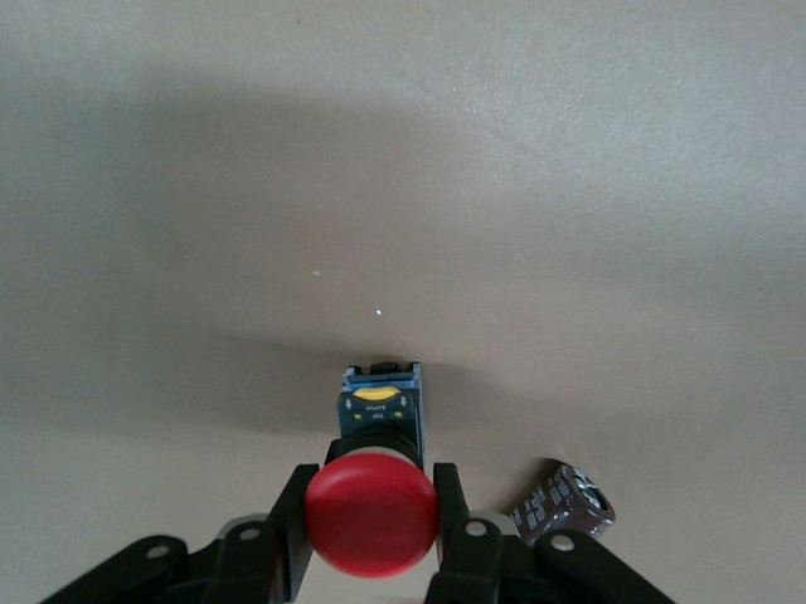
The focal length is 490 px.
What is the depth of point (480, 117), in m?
0.168
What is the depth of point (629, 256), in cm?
18.7
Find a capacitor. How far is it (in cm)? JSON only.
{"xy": [567, 502], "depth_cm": 20.3}
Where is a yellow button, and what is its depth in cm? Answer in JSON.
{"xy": [384, 393], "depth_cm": 16.0}
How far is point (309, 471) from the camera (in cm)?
15.3
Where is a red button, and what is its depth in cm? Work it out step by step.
Location: (370, 502)
Edges: (305, 515), (436, 515)
Size in pixels = 436 − 305 = 131 px
Actual size ≈ 3.5 cm
Depth = focal length × actual size ÷ size in pixels = 490 × 3.5 ÷ 131 = 13.1 cm
